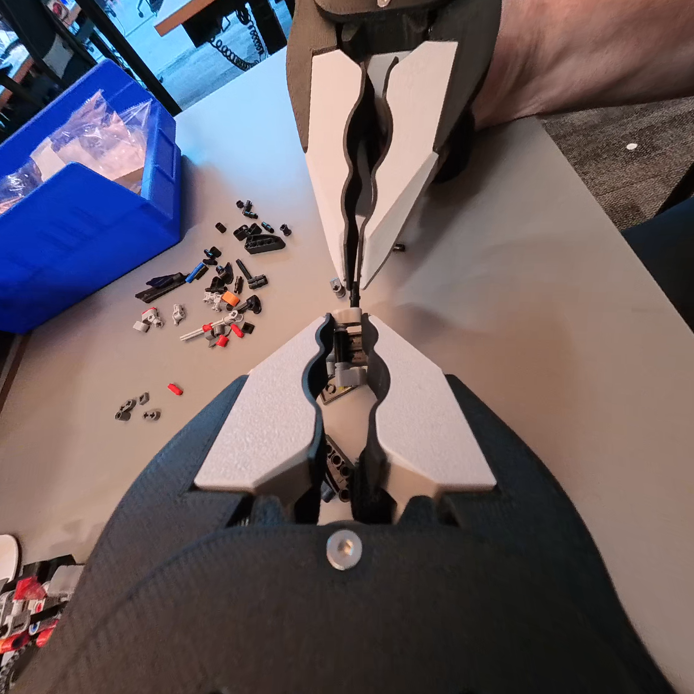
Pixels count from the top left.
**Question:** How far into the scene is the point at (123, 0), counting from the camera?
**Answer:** About 4092 millimeters.

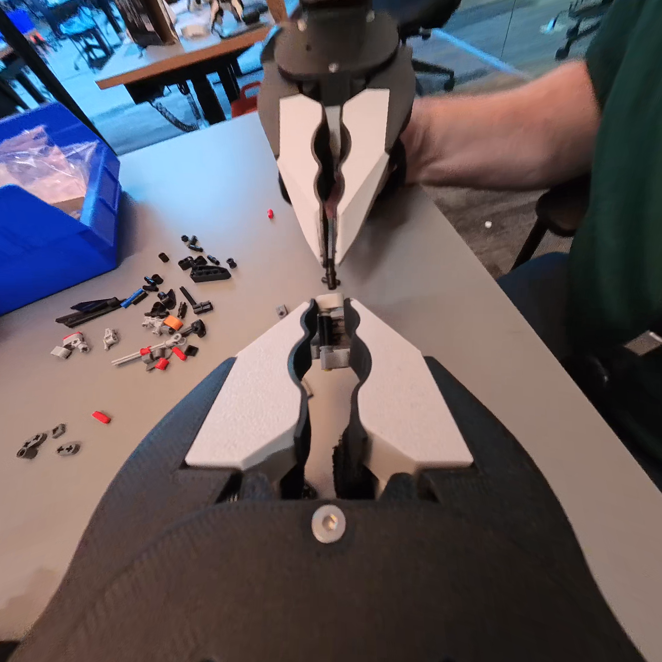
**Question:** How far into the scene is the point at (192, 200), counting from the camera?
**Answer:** About 355 millimeters.

